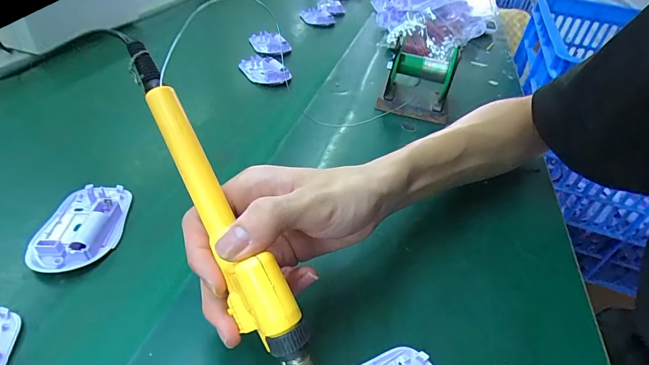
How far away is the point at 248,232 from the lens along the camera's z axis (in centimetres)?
17.2

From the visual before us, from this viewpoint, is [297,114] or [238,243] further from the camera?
[297,114]

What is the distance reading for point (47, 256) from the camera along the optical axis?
26.7 centimetres

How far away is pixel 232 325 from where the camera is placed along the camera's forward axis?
0.621 feet

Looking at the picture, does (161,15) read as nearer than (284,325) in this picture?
No

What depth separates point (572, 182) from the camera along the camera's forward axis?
0.620 metres

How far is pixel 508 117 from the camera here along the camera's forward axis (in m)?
0.348

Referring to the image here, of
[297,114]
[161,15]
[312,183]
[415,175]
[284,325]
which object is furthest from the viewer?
[161,15]

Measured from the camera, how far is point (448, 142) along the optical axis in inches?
11.76

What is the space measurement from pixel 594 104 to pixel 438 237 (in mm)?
172

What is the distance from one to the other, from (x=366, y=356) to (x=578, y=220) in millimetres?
599

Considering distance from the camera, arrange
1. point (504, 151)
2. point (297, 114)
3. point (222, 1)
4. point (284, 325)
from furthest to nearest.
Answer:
1. point (222, 1)
2. point (297, 114)
3. point (504, 151)
4. point (284, 325)

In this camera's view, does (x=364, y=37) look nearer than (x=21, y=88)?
No

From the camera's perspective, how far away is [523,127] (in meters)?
0.350

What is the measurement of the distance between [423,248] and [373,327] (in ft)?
0.300

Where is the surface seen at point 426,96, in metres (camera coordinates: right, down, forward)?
(0.143, -0.121, 0.510)

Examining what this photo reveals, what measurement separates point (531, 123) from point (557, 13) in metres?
0.617

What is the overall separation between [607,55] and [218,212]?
1.062 feet

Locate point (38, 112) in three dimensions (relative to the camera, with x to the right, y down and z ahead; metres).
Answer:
(-0.413, -0.102, 0.528)

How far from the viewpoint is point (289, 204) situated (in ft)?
0.589

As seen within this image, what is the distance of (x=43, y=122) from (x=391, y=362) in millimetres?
586

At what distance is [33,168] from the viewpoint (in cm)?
60.1

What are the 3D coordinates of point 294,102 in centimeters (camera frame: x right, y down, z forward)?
(-4.1, -10.8, 49.1)
